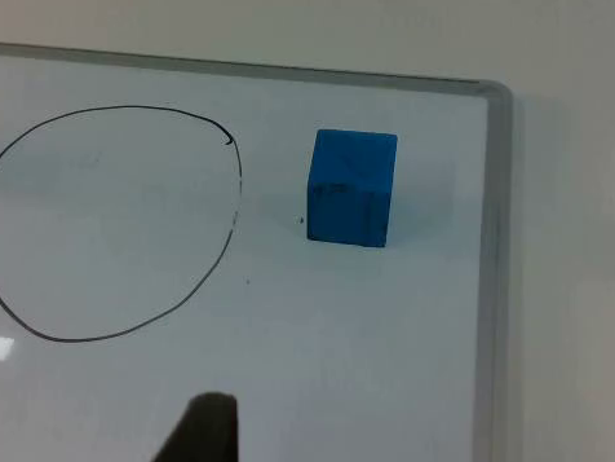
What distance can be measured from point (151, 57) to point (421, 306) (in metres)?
0.307

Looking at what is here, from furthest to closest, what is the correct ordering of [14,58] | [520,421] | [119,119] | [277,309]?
[14,58] → [119,119] → [277,309] → [520,421]

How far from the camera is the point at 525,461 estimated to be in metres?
0.392

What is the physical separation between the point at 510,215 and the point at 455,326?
96 mm

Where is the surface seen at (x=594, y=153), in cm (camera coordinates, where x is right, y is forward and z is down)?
(19.0, 53.5, -5.1)

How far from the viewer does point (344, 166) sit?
1.484 feet

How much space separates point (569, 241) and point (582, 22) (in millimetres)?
232

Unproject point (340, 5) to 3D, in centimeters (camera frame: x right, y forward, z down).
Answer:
(2.7, 66.2, -18.8)

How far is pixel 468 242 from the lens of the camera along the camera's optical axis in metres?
0.481

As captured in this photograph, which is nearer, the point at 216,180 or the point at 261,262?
the point at 261,262

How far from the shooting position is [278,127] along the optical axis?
0.557 metres

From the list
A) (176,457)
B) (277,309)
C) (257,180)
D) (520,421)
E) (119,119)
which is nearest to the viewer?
(176,457)

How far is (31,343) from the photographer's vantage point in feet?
1.447

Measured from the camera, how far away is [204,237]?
490 millimetres

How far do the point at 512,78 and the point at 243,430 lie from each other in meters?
0.339

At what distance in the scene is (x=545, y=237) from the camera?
1.598 feet

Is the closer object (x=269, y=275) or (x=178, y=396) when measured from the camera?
(x=178, y=396)

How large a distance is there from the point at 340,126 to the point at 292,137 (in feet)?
0.116

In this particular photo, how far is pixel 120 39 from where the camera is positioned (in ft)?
2.104

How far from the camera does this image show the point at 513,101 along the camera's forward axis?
0.571 meters

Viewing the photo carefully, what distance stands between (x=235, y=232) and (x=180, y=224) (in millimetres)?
37

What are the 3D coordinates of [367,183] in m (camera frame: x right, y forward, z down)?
(0.034, 0.444, -0.027)

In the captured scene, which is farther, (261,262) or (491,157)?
(491,157)
